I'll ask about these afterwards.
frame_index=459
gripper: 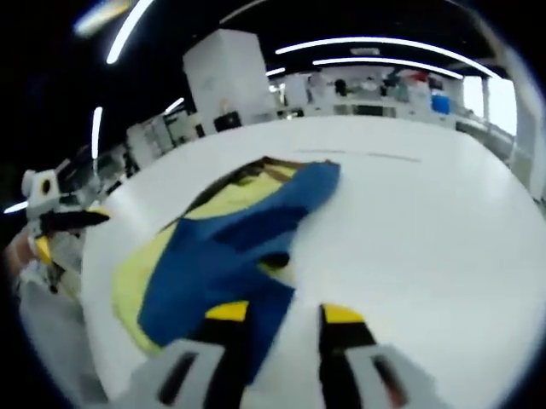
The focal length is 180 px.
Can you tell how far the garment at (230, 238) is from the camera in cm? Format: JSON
{"answer_cm": 15.5}
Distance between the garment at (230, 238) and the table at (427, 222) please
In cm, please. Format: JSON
{"answer_cm": 21.2}
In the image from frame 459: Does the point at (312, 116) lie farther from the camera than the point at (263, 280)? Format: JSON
{"answer": true}
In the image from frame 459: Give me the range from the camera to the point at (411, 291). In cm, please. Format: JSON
{"answer_cm": 10.6}
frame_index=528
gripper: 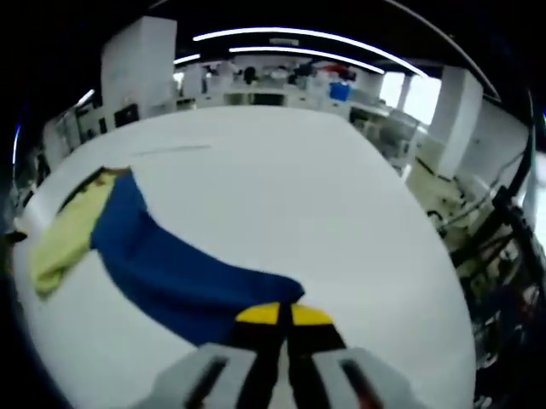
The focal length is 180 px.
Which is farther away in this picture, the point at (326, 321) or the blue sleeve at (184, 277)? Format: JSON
{"answer": "blue sleeve at (184, 277)"}
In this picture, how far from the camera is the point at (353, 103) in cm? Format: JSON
{"answer_cm": 190.0}
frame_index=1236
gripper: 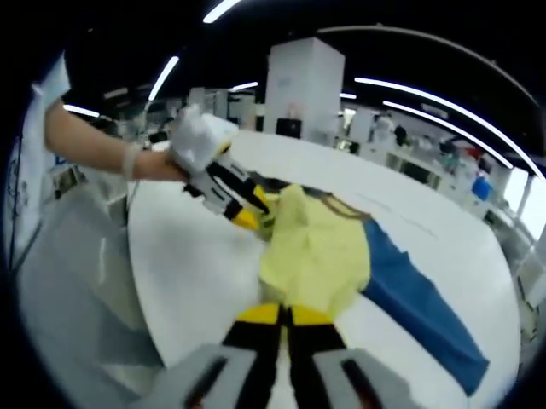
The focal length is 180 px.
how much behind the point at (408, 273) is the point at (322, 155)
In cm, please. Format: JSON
{"answer_cm": 66.1}
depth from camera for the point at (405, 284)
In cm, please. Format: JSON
{"answer_cm": 22.6}
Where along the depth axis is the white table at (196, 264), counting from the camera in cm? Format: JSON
{"answer_cm": 23.9}
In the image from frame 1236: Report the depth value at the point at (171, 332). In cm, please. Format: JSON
{"answer_cm": 14.5}
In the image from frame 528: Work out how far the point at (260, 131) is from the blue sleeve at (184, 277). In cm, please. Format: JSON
{"answer_cm": 44.7}
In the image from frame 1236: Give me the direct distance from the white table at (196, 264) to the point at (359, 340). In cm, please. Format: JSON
{"answer_cm": 24.2}
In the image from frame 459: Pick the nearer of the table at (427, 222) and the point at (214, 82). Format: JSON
{"answer": "table at (427, 222)"}
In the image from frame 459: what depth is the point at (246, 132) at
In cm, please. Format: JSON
{"answer_cm": 86.4}
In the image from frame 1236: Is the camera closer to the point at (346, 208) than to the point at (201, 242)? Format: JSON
{"answer": false}
